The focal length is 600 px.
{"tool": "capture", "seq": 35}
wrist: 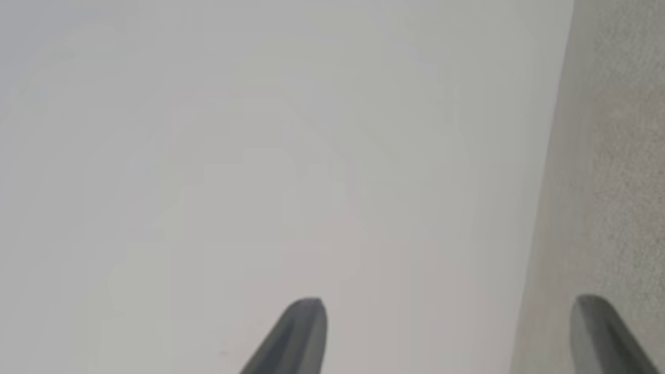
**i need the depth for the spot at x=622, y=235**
263 mm

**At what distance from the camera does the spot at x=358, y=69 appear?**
558 mm

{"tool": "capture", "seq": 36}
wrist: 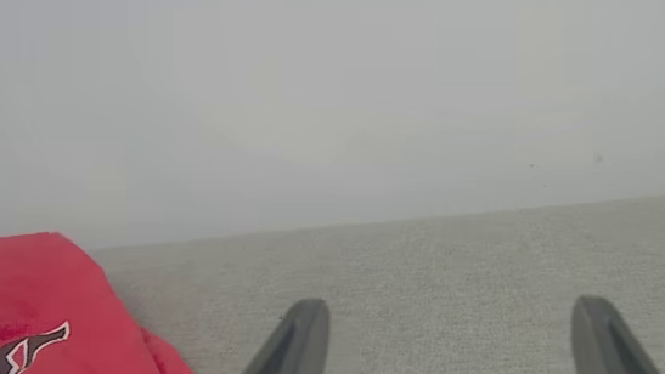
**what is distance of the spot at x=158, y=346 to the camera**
332 mm

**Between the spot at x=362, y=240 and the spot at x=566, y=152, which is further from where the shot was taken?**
the spot at x=566, y=152

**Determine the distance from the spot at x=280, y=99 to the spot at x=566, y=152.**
280 mm

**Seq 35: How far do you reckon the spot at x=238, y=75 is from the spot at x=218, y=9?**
58 mm

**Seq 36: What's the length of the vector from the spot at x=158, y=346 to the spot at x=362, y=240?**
147 mm

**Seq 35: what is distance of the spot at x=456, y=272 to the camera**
607 mm

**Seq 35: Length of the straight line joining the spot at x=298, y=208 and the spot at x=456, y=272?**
172 mm

